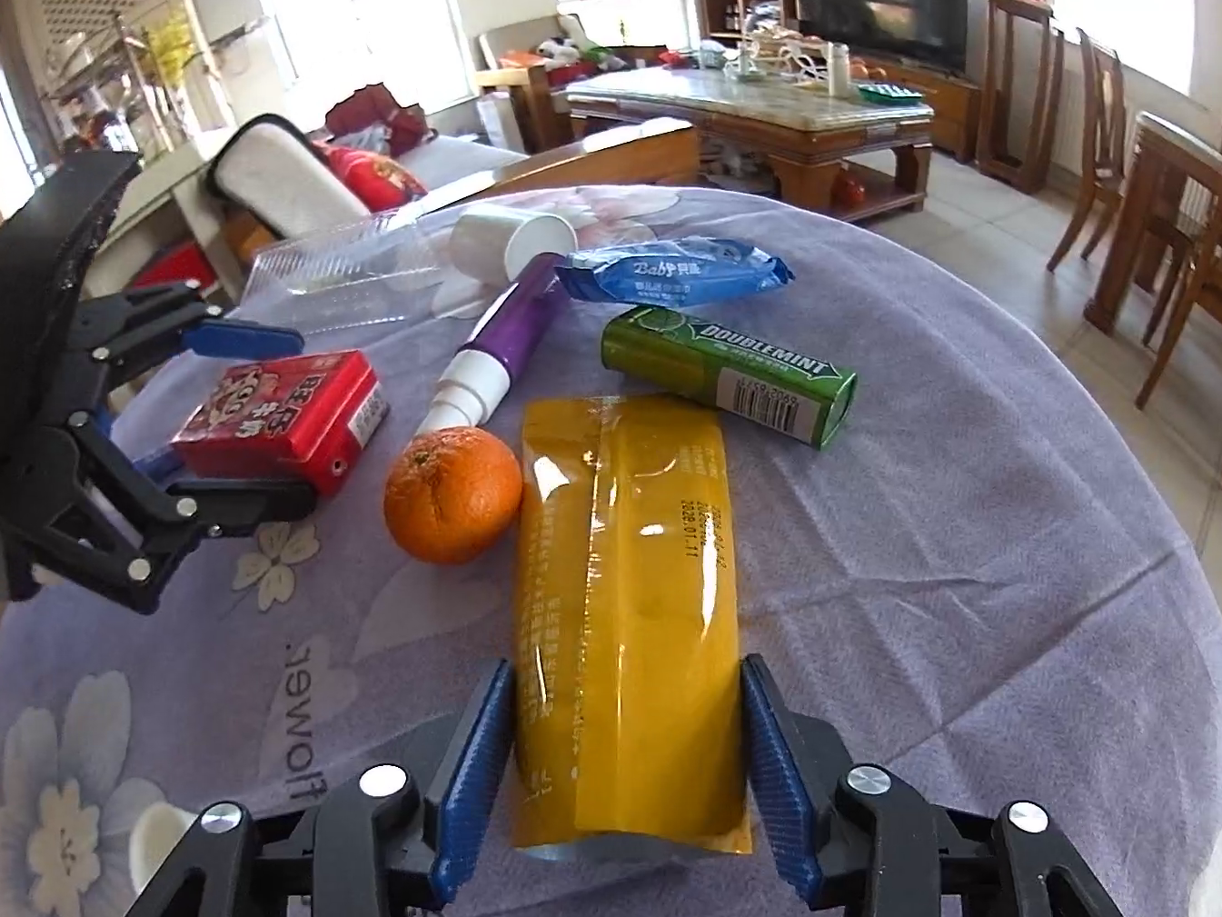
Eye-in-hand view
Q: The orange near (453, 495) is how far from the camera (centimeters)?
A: 13.2 cm
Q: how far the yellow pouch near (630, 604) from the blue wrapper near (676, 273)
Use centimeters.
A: 12.7 cm
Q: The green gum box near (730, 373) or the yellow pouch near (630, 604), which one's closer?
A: the yellow pouch
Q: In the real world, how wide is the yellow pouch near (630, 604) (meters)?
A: 0.048 m
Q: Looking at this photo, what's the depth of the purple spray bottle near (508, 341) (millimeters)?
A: 186 mm
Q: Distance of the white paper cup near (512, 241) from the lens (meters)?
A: 0.205 m
